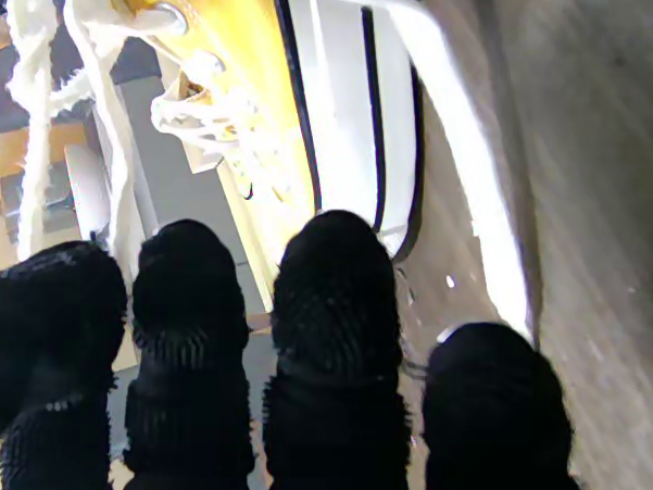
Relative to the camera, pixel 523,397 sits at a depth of 9.6 centimetres.
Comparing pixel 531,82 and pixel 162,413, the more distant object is pixel 531,82.
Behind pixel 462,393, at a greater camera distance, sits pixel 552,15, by 2.4 centimetres.
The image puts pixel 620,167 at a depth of 11.6 centimetres.
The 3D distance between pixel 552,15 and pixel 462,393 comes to 7.2 centimetres.
